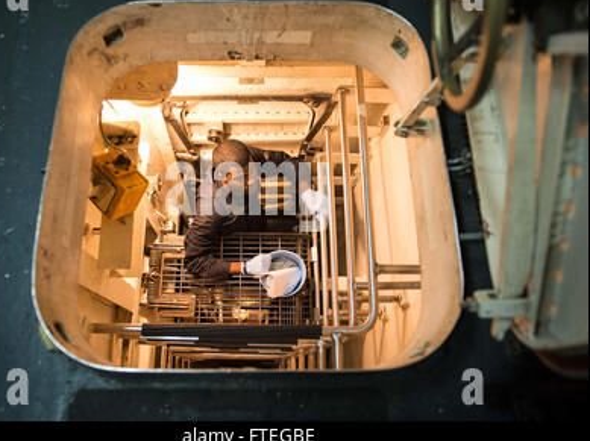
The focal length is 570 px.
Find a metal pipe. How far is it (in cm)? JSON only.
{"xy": [369, 232], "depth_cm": 210.5}
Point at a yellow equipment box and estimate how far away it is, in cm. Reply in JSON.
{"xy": [117, 185], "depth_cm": 244.3}
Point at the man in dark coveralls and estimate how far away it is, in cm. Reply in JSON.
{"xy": [237, 222], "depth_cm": 323.2}
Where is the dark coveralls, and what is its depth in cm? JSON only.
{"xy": [229, 225], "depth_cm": 319.5}
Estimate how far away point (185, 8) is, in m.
1.88
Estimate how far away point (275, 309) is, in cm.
322.3
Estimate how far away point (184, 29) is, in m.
1.97
